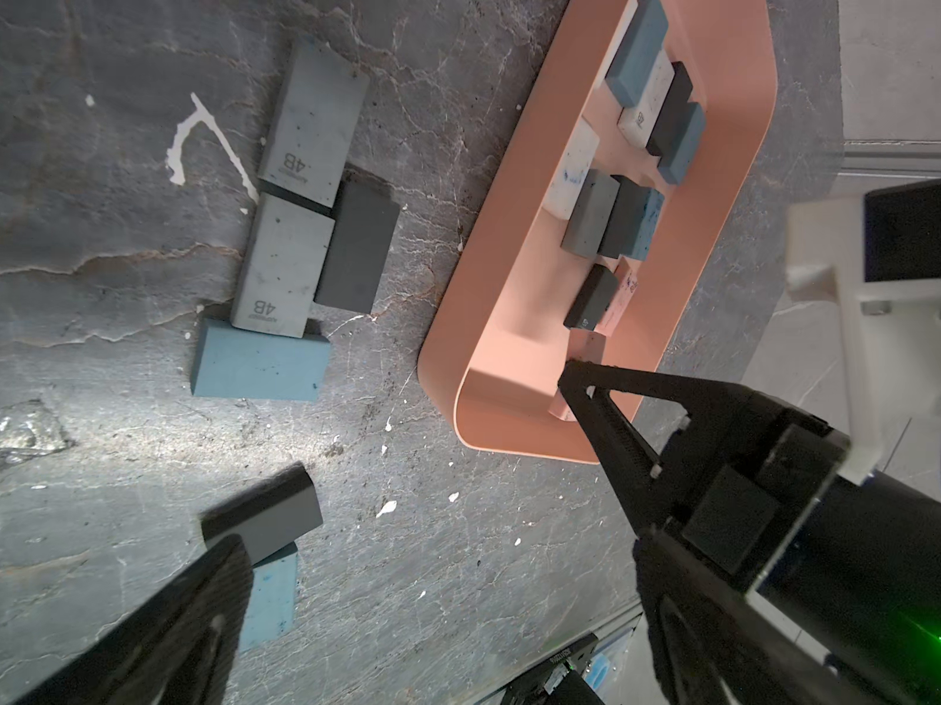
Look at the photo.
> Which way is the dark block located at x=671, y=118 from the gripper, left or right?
right
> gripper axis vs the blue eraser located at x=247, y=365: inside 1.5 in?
no
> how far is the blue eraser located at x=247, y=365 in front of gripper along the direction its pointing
2.4 in
